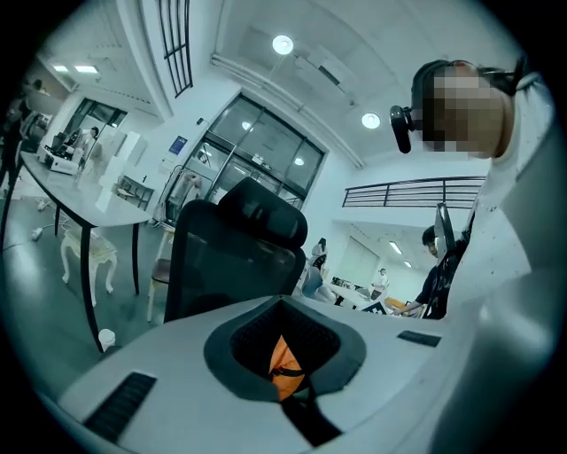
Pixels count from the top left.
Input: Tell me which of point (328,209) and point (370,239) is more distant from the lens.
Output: point (370,239)
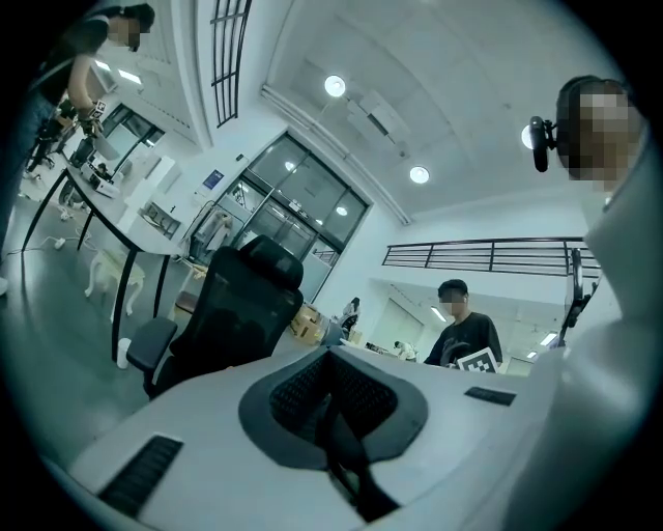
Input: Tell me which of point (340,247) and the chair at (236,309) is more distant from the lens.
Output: point (340,247)
